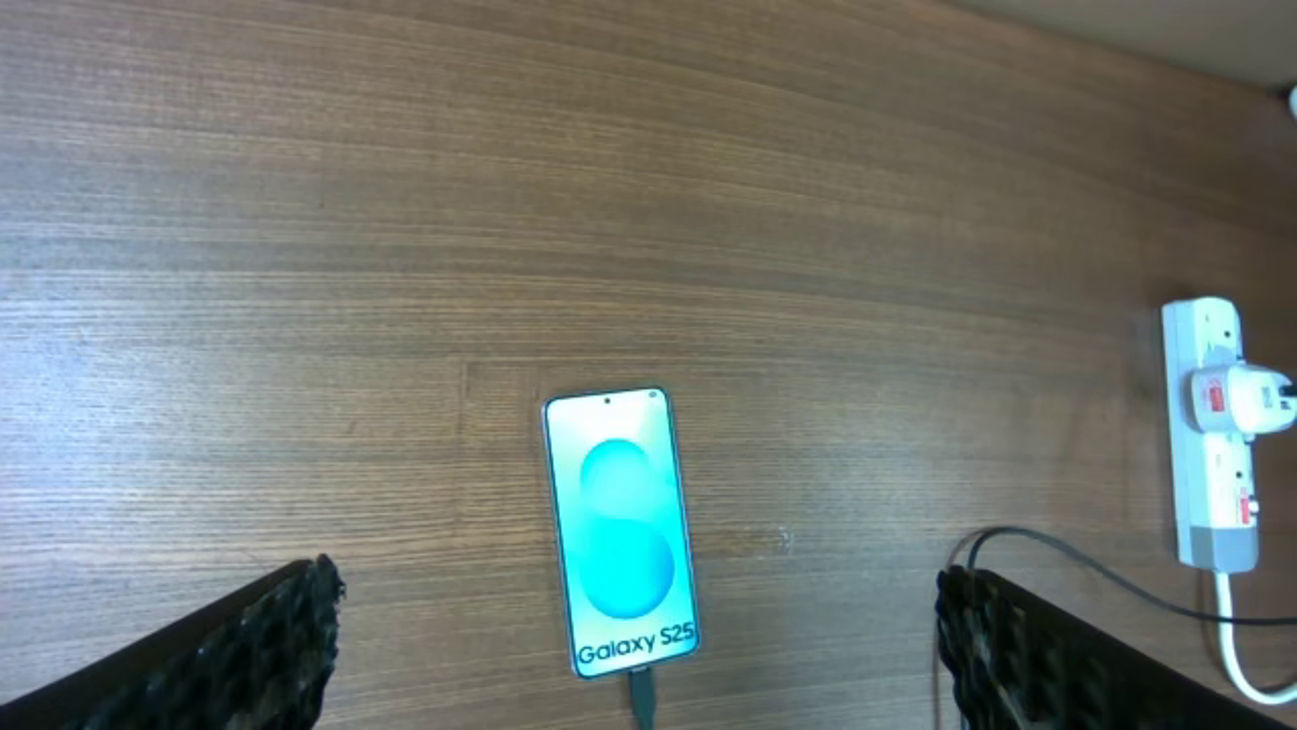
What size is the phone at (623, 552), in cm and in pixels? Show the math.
Real size ≈ 14.2 cm
Edge pixels: (605, 393), (637, 665)
Apparent size = √((637 − 605)² + (665 − 393)²) = 274 px
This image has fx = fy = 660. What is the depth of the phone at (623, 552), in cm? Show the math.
Distance = focal length × real size ÷ apparent size = 660 × 14.2 ÷ 274 = 34.2 cm
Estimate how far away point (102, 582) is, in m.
0.28
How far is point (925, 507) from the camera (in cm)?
41.8
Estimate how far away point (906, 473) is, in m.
0.42
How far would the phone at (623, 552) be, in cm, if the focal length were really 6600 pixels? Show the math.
Distance = focal length × real size ÷ apparent size = 6600 × 14.2 ÷ 274 = 342.0 cm
